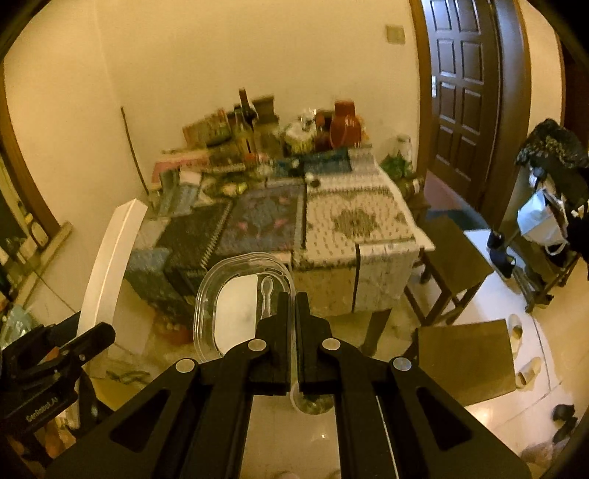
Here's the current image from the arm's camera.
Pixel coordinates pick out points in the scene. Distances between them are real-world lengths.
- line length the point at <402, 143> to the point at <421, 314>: 747 mm.
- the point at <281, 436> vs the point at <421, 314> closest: The point at <281, 436>.
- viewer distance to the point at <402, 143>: 844 mm.
